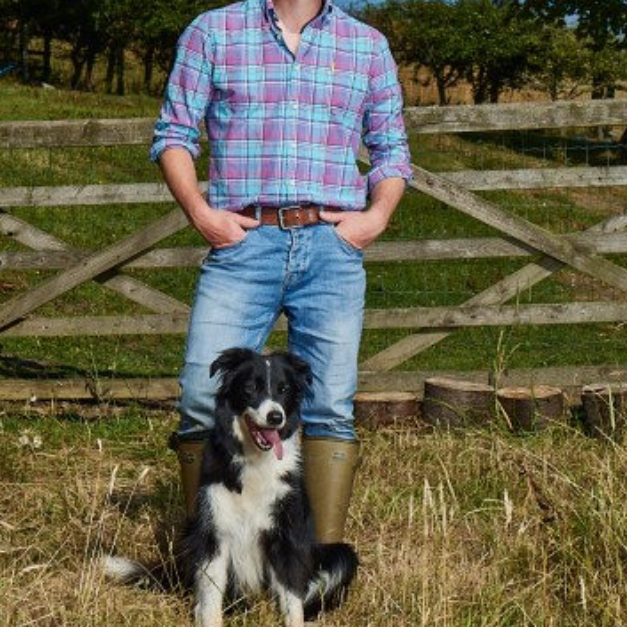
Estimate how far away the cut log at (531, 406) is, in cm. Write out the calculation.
Endpoints: (498, 404), (566, 400)
Actual size ≈ 35.3 cm
Size in pixels = √((566 - 498)² + (404 - 400)²) = 68 px
Focal length ≈ 1240 px
Distance from the camera = focal length · actual size / size in pixels = 1240 · 35.3 / 68 = 643.7 cm
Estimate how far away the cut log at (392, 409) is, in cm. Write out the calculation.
Endpoints: (354, 411), (421, 409)
Actual size ≈ 34.9 cm
Size in pixels = √((421 - 354)² + (411 - 409)²) = 67 px
Distance from the camera = focal length · actual size / size in pixels = 1240 · 34.9 / 67 = 645.9 cm
